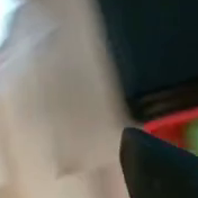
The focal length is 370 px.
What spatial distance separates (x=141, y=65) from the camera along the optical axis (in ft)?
0.96

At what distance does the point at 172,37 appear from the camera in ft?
0.96

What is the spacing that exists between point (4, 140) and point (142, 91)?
114 mm

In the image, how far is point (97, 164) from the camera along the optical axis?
0.980ft

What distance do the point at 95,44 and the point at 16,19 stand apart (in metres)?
0.07

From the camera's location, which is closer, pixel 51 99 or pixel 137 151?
pixel 137 151

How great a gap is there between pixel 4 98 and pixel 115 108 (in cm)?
8.8

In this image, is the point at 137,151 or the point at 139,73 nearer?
the point at 137,151

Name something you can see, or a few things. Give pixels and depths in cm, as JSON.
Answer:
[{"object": "black basket", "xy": [196, 21], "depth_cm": 29.3}]

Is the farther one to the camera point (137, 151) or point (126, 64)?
point (126, 64)

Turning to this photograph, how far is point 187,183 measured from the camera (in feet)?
0.26

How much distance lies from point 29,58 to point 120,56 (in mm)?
70

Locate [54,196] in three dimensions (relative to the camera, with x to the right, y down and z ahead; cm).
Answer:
(-3.6, 7.8, 29.8)

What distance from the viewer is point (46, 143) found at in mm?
294

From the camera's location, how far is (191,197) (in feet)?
0.26

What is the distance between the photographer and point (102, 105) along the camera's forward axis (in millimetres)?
295

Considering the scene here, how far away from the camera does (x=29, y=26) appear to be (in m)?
0.28

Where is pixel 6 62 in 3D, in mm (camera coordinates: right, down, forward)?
(-74, -29, 285)
